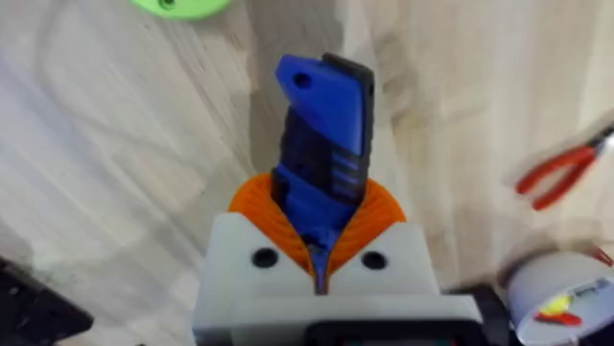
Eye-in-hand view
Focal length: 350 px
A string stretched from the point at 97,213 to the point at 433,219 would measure thirty-four centimetres.
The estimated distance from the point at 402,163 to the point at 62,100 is twenty-nine centimetres.
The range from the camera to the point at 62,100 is twenty-five centimetres.
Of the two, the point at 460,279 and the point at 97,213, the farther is the point at 460,279.
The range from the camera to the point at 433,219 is forty centimetres.
